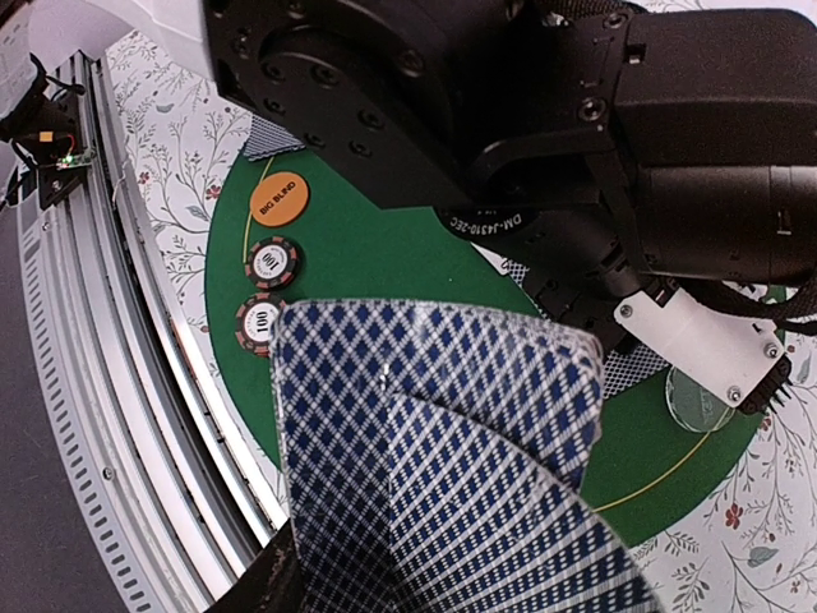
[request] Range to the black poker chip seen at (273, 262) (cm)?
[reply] 30.0 cm
